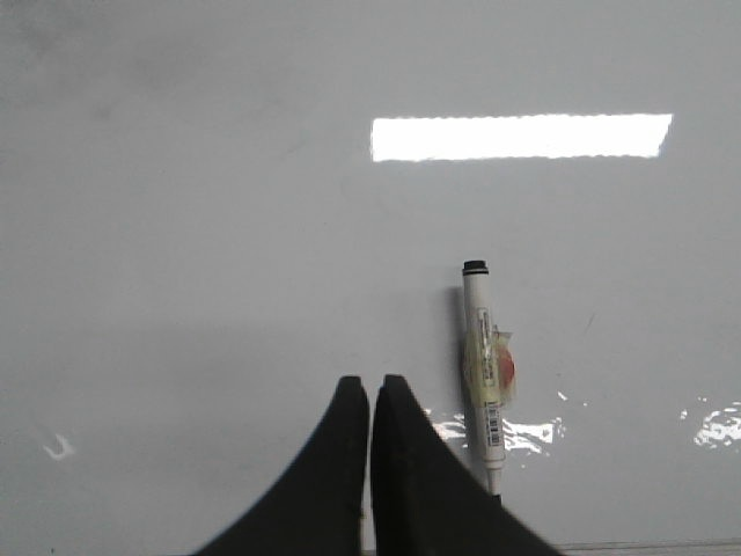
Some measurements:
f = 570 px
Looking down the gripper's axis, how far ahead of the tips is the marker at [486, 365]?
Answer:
Around 0.18 m.
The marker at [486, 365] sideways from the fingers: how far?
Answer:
Right by 0.07 m.
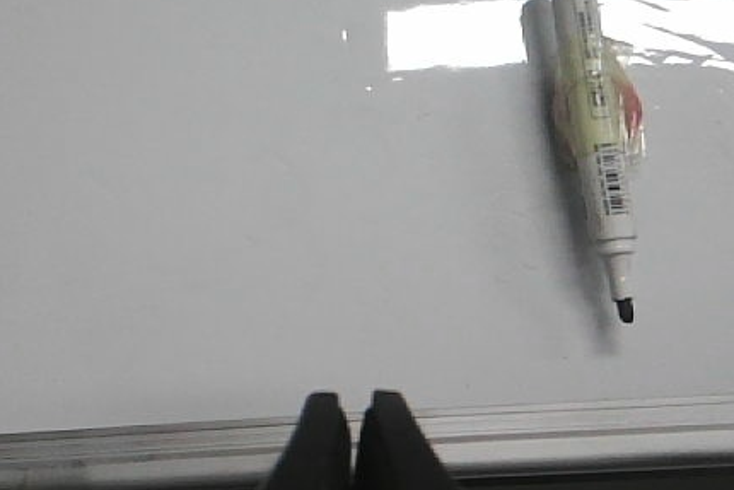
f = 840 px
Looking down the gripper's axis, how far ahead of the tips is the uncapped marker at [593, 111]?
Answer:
Around 0.17 m.
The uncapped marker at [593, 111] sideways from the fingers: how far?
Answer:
Right by 0.08 m.
